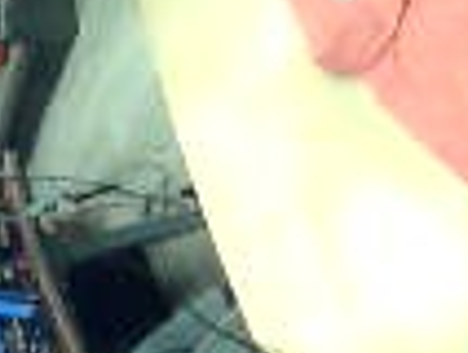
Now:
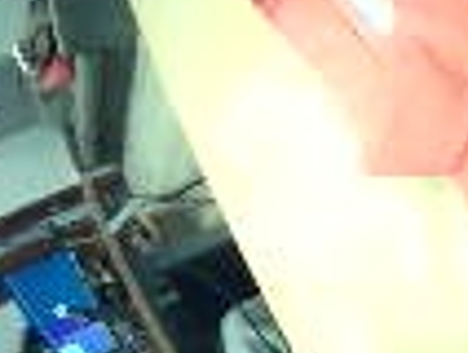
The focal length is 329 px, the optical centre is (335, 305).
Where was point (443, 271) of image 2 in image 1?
[392, 187]
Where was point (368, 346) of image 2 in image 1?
[323, 265]
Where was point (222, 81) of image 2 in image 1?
[225, 54]
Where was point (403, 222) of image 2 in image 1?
[366, 155]
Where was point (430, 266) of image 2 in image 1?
[383, 185]
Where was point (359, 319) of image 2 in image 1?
[318, 241]
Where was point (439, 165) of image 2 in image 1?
[400, 107]
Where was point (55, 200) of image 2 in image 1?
out of view
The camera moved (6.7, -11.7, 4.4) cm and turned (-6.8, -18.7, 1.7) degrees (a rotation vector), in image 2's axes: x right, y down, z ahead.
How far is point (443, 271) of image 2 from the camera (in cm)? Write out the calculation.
Same point in image 1: (392, 187)
Lens distortion: too large to triangulate
Estimated depth ≈ 19.1 cm
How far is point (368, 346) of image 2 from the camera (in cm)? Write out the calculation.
Same point in image 1: (323, 265)
Lens distortion: small
With the camera's turn undone = (323, 265) rotated by (6.8, 18.7, -1.7) degrees = (432, 220)
Shift in y = 220 - 346 = -126 px
Pixels from centre = 220 - 305 = -85 px
Depth = (focal length · move down - pixels from centre · move ahead) / shift = (329 · (-11.7) - (-85) · 4.4) / (-126) = (-3849.3 - (-374)) / (-126) = -3475.3 / (-126) = 27.6 cm
